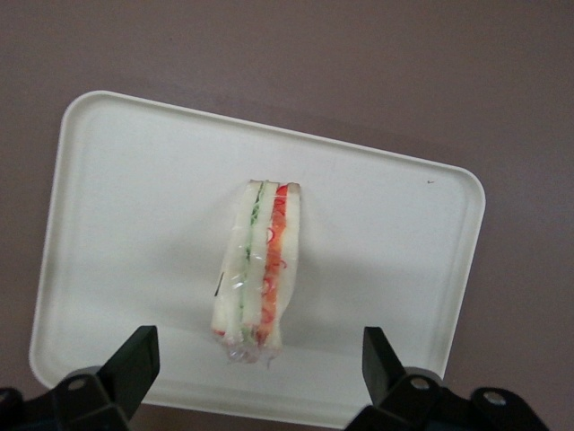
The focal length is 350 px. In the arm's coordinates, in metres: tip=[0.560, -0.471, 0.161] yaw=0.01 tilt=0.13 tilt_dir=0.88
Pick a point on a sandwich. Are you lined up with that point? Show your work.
Sandwich: at (256, 269)
Spot straight below the gripper: (262, 285)
Error right in the image ≈ -0.004 m
Error up in the image ≈ 0.011 m
Image right, in the arm's axes = (cos(yaw), sin(yaw)) = (cos(0.01), sin(0.01)) = (1.000, 0.010)
Image up, in the arm's axes = (-sin(yaw), cos(yaw)) = (-0.010, 1.000)
Move = error right × image right + error up × image up = -0.004 × (1.000, 0.010) + 0.011 × (-0.010, 1.000) = (-0.004, 0.011) m
Goal = tip + move = (0.560, -0.471) + (-0.004, 0.011) = (0.556, -0.460) m
Distance to move = √((-0.004)² + 0.011²) = 0.012 m
Lined up (within 0.02 m)? 0.012 < 0.02, so yes
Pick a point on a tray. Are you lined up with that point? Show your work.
Tray: at (117, 180)
Spot straight below the gripper: (262, 285)
Error right in the image ≈ -0.123 m
Error up in the image ≈ 0.079 m
Image right, in the arm's axes = (cos(yaw), sin(yaw)) = (cos(0.01), sin(0.01)) = (1.000, 0.010)
Image up, in the arm's axes = (-sin(yaw), cos(yaw)) = (-0.010, 1.000)
Move = error right × image right + error up × image up = -0.123 × (1.000, 0.010) + 0.079 × (-0.010, 1.000) = (-0.124, 0.078) m
Goal = tip + move = (0.560, -0.471) + (-0.124, 0.078) = (0.436, -0.393) m
Distance to move = √((-0.124)² + 0.078²) = 0.146 m
Lined up (within 0.02 m)? 0.146 ≥ 0.02, so no
